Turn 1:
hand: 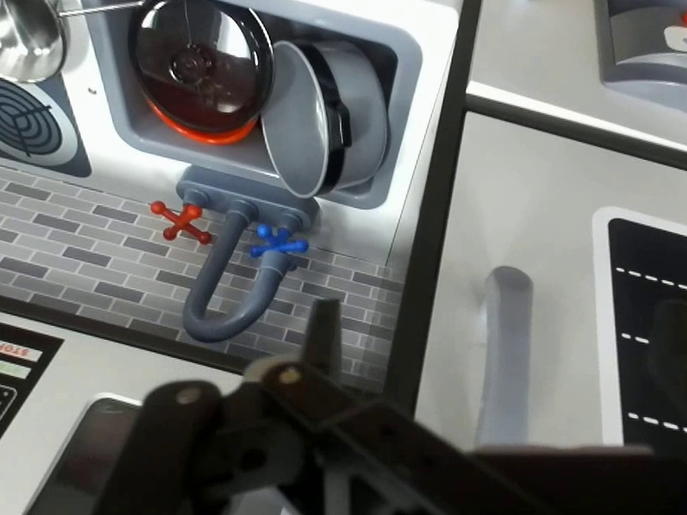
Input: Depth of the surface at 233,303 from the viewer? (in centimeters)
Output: 52.9
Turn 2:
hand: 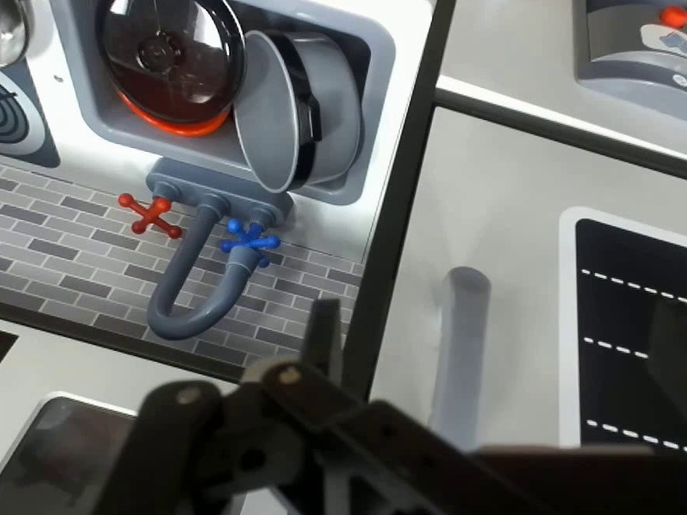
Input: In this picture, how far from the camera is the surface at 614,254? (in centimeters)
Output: 27.0
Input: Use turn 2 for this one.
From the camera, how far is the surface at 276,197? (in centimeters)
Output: 52.8
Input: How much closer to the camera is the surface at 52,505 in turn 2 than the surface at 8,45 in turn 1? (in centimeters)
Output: 15.6
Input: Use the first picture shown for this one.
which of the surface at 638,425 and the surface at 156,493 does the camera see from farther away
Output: surface at 638,425
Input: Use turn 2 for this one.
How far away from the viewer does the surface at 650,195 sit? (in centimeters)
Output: 30.0
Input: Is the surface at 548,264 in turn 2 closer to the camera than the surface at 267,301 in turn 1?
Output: yes
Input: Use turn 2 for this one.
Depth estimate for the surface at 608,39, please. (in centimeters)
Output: 36.1
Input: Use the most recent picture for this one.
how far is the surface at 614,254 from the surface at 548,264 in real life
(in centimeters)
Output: 3.7
